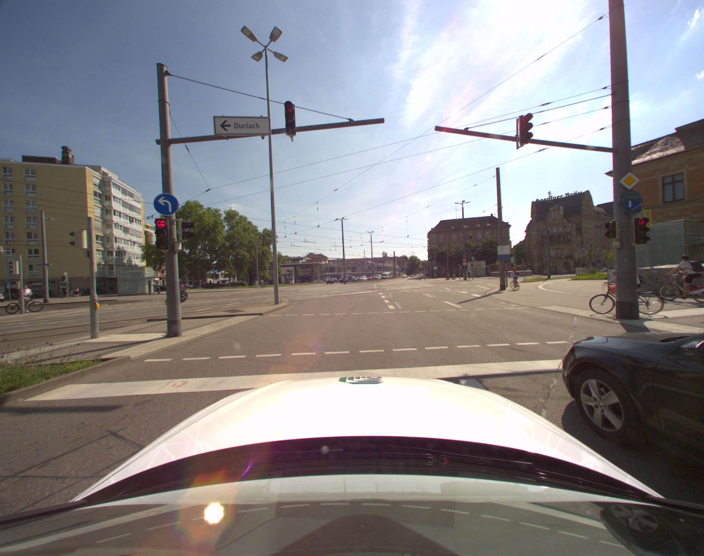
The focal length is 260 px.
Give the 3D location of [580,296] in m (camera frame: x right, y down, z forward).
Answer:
(12.02, 1.08, 14.14)

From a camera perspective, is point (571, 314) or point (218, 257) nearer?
point (571, 314)

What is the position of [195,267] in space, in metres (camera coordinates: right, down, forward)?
(-41.11, -2.23, 67.01)

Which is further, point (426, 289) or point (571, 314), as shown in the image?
point (426, 289)

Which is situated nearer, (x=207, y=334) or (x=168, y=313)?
(x=207, y=334)

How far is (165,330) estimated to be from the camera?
26.9 feet

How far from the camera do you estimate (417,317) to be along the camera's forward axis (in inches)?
380

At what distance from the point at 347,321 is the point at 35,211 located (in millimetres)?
67002

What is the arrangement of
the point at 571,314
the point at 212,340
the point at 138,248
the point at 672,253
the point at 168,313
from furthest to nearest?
the point at 138,248 → the point at 672,253 → the point at 168,313 → the point at 571,314 → the point at 212,340

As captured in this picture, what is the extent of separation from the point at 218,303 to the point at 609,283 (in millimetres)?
20695

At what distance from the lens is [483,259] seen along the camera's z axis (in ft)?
253

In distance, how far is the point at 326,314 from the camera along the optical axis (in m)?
11.1

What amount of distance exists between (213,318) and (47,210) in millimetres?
60351

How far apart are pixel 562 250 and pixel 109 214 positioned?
113 meters

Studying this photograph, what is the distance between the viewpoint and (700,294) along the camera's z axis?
10057 mm

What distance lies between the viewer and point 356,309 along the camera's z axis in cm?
1265

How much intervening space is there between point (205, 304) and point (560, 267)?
305ft

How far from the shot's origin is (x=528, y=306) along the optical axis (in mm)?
12561

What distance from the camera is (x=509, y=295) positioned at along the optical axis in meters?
17.4

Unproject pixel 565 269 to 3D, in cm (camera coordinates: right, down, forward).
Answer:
(6197, -188, 7819)

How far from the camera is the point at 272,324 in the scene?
351 inches

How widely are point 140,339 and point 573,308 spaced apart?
15.2 metres

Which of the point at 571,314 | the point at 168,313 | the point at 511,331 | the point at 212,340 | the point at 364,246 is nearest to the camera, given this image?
the point at 212,340
